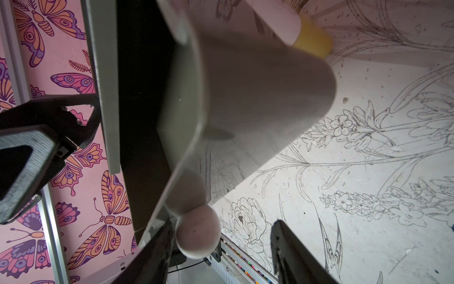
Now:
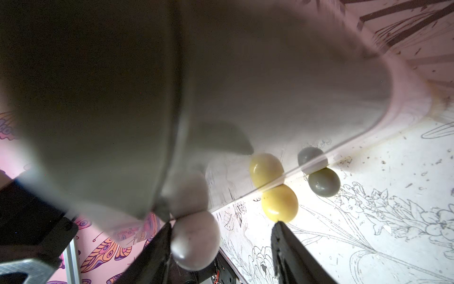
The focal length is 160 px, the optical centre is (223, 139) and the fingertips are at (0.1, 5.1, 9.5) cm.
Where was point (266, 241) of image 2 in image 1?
[240, 194]
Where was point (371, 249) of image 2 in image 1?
[307, 163]
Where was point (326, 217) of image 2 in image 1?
[278, 152]
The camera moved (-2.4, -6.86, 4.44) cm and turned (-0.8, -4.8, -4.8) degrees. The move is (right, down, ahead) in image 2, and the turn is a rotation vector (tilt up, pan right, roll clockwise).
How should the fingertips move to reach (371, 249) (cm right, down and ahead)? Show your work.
Match in image 1: (307, 163)
Lens distortion: small
With the camera's turn undone = (307, 163) rotated by (0.8, 4.8, 4.8) degrees = (322, 170)
Disparity in y = 170 - 249 = -79 px
Pixels from centre = 170 - 139 = 31 px
Depth = (focal length * move down - pixels from centre * move ahead) / disparity = (160 * (-6.86) - 31 * 4.44) / (-79) = (-1097.6 - 137.64) / (-79) = -1235.24 / (-79) = 15.6 cm
Right of the camera ≈ 14.5 cm
Down from the camera ≈ 10.0 cm
From the fingertips = (right, down, depth) - fingertips = (14.5, 10.0, 15.6) - (0.1, 5.1, 9.5) = (14.4, 4.9, 6.1) cm
Between the fingers? no
